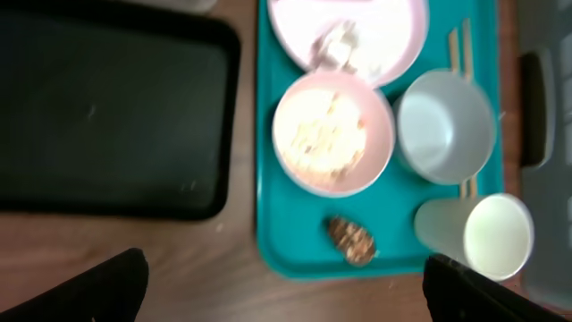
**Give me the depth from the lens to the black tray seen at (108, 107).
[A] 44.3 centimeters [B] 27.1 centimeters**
[B] 27.1 centimeters

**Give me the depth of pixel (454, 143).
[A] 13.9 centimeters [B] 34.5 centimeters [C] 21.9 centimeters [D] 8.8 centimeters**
[B] 34.5 centimeters

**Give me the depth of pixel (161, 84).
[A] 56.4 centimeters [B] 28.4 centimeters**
[B] 28.4 centimeters

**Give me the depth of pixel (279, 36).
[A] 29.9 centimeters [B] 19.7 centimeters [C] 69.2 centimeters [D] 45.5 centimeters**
[A] 29.9 centimeters

